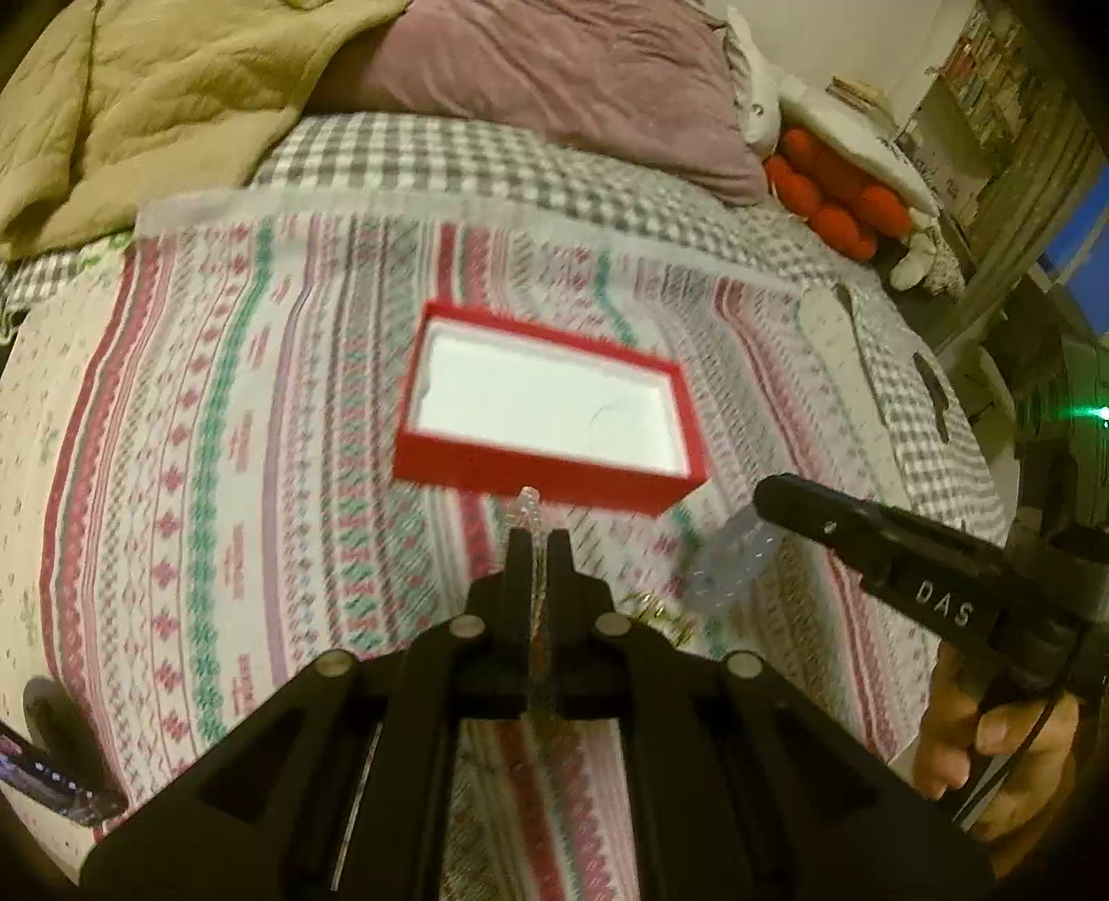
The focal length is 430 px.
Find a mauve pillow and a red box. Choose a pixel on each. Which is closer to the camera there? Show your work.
Mauve pillow: pixel (629, 80), depth ≈ 48.7 cm
Red box: pixel (602, 396), depth ≈ 27.2 cm
Comparison: 27.2 < 48.7
Answer: red box
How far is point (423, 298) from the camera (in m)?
0.320
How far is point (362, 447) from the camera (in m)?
0.234
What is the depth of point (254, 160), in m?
0.271
